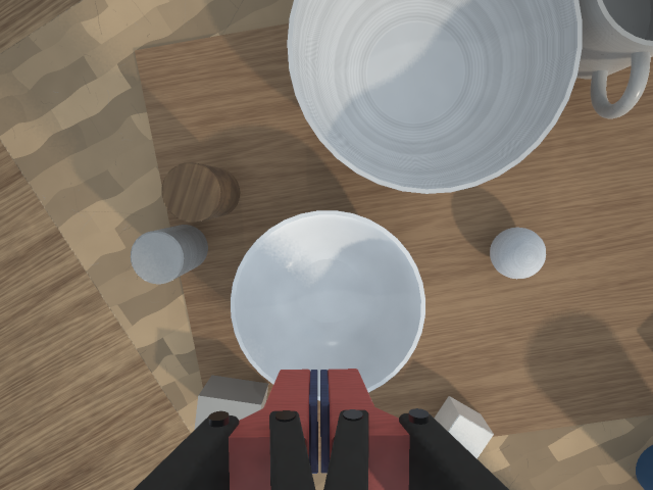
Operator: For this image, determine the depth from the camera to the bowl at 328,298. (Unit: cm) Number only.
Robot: 35.7
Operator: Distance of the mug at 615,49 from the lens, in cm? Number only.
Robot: 27.7
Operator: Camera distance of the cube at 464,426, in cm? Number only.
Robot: 33.9
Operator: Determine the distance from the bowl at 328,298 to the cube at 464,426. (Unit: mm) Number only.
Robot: 146
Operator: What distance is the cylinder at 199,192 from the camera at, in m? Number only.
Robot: 0.290
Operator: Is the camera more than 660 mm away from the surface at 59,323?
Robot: yes
